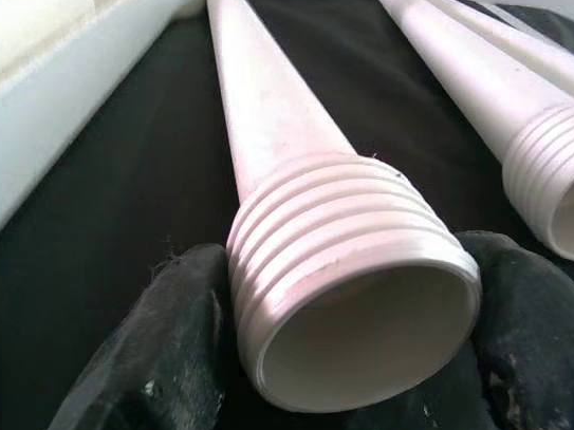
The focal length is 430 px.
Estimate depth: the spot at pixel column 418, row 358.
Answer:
approximately 8.1 centimetres
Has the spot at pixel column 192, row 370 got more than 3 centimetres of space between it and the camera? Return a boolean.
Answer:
true
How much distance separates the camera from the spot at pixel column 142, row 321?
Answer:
approximately 6.3 centimetres
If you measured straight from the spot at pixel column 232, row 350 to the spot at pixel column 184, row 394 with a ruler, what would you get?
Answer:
approximately 1.5 centimetres
